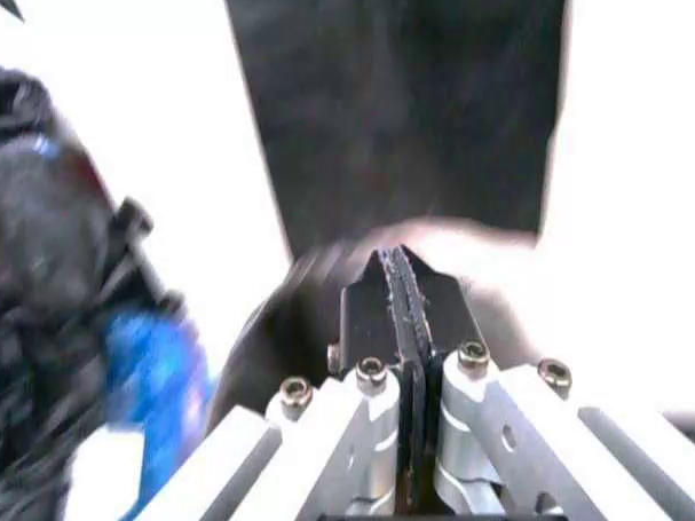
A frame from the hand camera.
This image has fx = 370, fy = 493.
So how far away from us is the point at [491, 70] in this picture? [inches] Approximately 13.6 in
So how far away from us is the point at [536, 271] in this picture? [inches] Approximately 18.8 in
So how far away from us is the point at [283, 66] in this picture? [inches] Approximately 14.3 in
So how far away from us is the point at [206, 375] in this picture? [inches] Approximately 24.7 in
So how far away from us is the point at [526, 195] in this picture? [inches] Approximately 16.1 in
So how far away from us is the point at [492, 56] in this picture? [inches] Approximately 13.3 in
